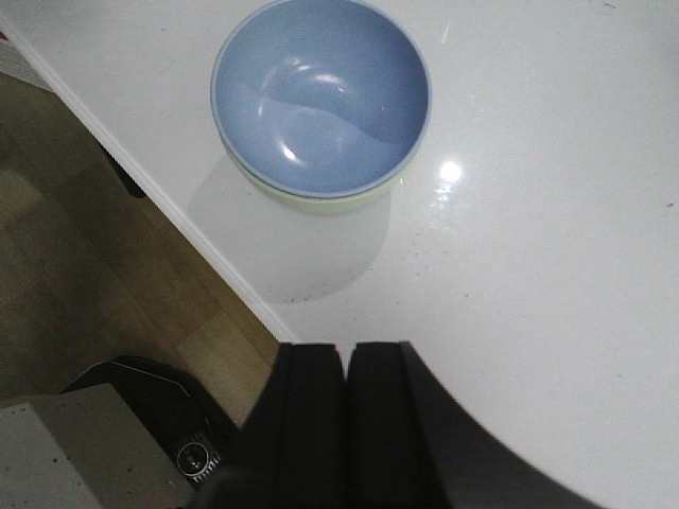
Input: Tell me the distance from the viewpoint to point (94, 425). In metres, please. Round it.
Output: Point (94, 425) appears at a camera distance of 0.74 m.
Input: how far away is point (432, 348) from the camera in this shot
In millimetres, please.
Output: Point (432, 348) lies at roughly 337 mm from the camera.
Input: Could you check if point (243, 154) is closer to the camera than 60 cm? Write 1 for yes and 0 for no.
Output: 1
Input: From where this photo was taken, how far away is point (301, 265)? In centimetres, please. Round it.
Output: In camera coordinates, point (301, 265) has a depth of 36 cm.
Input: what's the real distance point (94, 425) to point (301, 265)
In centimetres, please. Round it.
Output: From point (94, 425) to point (301, 265) it is 55 cm.
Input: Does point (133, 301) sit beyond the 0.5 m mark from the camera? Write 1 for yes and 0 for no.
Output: 1
